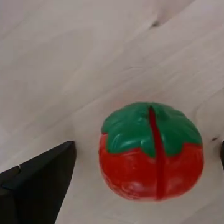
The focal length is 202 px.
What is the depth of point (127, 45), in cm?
10.6
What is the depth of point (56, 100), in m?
0.108
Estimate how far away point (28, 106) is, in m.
0.108
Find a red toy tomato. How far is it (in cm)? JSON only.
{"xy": [150, 151], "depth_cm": 7.0}
